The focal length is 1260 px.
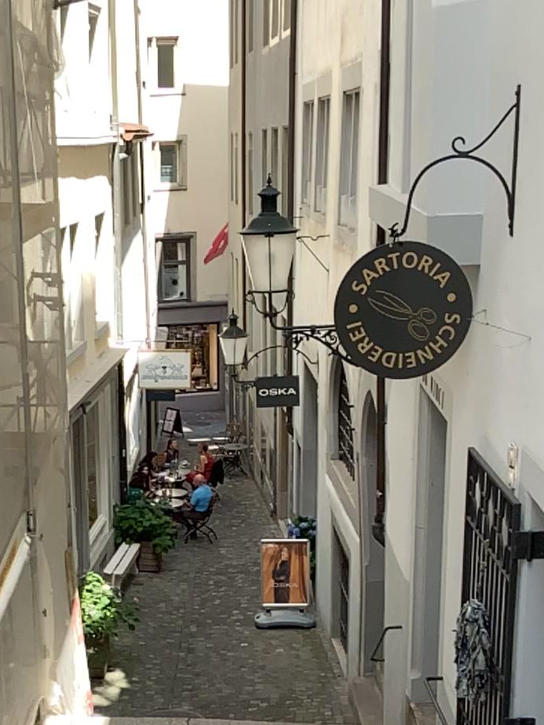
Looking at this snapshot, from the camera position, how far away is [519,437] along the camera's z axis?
16.4 feet

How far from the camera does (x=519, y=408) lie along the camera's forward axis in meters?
4.99

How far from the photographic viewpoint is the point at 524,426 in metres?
4.91

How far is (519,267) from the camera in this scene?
5.03 metres
